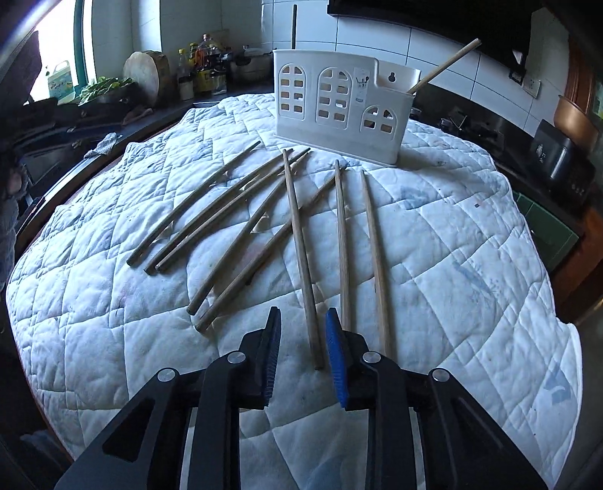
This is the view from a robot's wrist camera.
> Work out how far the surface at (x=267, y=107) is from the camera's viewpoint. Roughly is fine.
around 45 cm
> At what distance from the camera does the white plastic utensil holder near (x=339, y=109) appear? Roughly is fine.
around 25 cm
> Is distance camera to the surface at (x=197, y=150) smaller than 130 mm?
no
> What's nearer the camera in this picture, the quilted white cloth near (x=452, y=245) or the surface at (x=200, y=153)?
the quilted white cloth near (x=452, y=245)
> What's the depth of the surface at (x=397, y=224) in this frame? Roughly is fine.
around 21 cm
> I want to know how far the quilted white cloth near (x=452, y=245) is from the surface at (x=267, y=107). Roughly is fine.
around 48 cm
